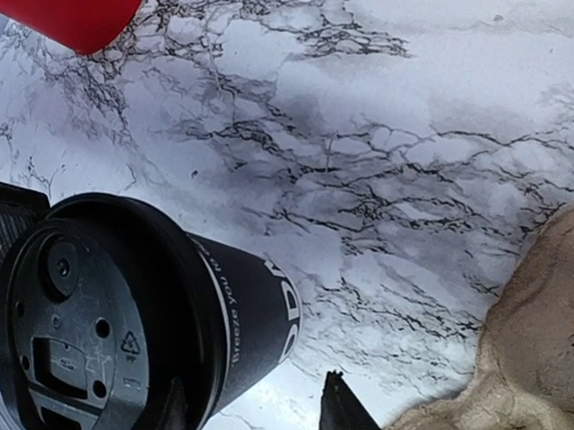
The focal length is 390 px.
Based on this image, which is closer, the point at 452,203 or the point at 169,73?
the point at 452,203

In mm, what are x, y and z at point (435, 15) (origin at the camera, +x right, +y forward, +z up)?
(85, 189, 109)

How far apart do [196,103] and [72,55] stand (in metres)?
0.184

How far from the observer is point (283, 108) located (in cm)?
21.8

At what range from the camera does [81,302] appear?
9.2cm

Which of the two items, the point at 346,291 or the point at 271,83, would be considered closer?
the point at 346,291

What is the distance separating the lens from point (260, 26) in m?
0.233

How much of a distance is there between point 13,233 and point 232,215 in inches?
5.03

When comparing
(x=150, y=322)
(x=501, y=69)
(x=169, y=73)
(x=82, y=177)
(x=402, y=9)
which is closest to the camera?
(x=150, y=322)

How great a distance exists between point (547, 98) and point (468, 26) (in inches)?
2.25

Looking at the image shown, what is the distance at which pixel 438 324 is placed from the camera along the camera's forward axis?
171 millimetres

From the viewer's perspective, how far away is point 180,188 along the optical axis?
239 mm

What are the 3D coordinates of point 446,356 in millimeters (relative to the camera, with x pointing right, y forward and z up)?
(76, 167, -66)

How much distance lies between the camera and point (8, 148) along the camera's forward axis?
34.5cm

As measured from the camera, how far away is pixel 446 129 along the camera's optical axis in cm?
18.1

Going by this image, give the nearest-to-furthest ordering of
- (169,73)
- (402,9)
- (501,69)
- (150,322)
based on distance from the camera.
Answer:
(150,322), (501,69), (402,9), (169,73)

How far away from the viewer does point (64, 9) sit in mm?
244

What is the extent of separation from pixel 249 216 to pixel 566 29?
20.7 cm

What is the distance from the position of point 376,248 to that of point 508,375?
87 mm

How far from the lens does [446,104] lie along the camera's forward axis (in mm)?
183

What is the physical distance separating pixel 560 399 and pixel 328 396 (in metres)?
0.088

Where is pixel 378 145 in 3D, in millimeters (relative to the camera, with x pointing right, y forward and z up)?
(47, 195, 35)

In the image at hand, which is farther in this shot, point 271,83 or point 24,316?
point 271,83
